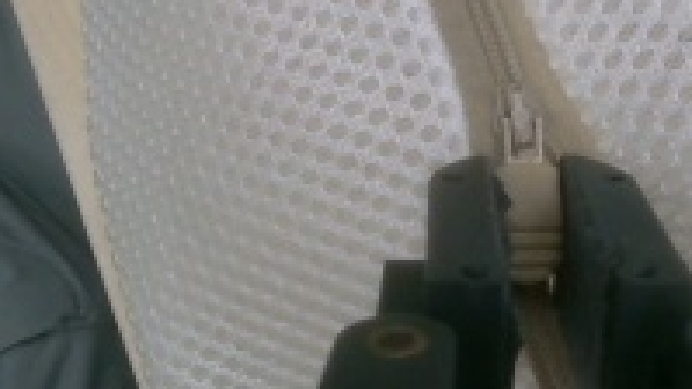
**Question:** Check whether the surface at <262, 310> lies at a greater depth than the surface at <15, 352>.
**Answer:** no

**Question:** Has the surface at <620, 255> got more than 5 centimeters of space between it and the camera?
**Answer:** yes

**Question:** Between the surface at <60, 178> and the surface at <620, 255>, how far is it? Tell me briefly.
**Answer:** Just about 21.6 centimeters.

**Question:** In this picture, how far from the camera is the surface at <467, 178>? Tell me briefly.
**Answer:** 9.1 centimeters.

